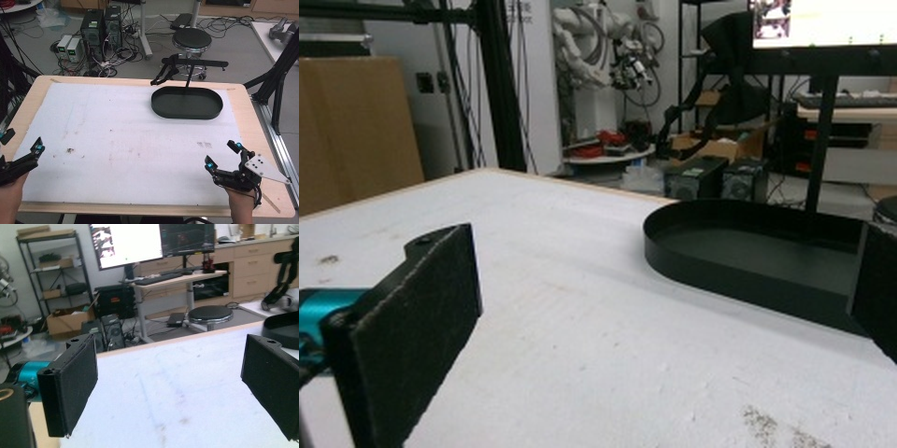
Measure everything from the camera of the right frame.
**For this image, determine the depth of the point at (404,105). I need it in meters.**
1.88 meters

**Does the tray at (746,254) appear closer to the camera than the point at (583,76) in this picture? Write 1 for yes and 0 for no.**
1

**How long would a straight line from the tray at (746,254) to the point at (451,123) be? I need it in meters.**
2.01 meters

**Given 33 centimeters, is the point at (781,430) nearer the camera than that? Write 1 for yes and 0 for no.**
1

